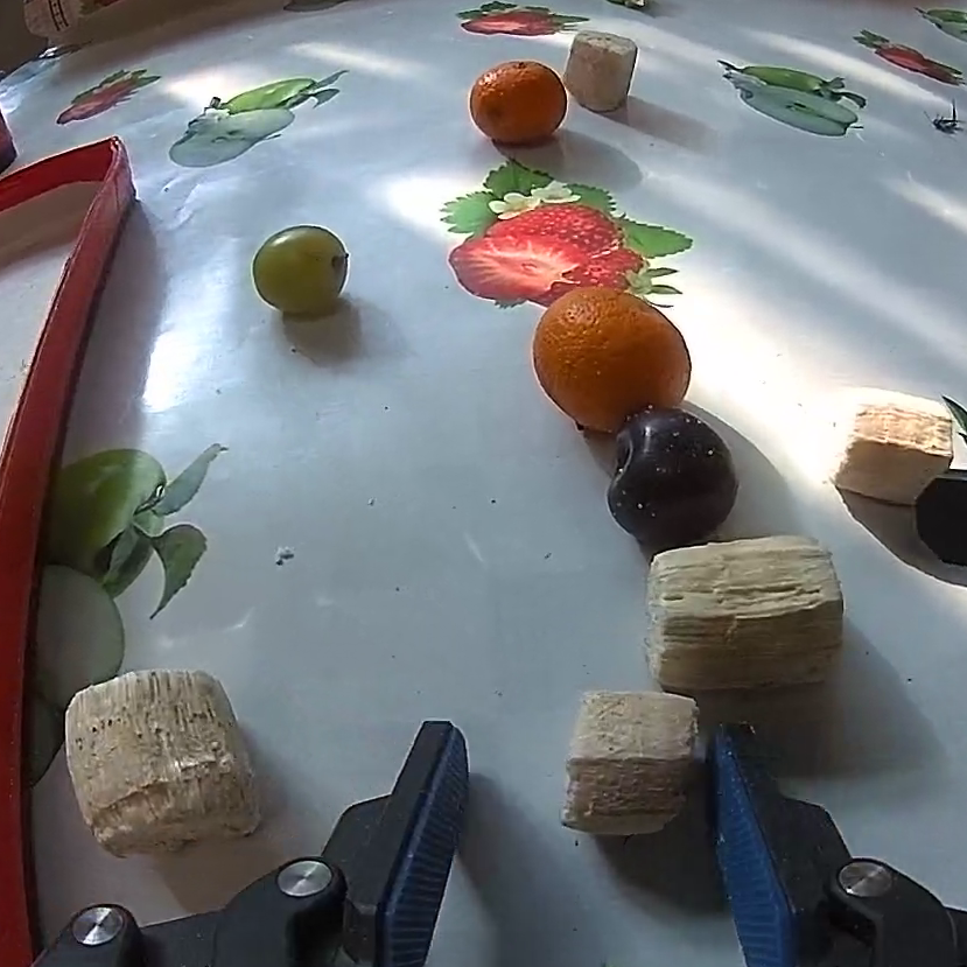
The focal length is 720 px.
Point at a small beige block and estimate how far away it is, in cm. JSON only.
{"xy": [631, 772], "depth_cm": 10.7}
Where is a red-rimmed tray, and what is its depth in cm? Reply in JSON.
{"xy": [29, 450], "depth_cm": 13.5}
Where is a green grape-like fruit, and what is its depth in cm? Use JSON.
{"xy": [298, 268], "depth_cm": 17.3}
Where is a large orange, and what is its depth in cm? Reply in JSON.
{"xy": [607, 358], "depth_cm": 14.6}
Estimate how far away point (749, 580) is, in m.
0.122
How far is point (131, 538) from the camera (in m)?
0.148
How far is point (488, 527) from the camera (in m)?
0.153
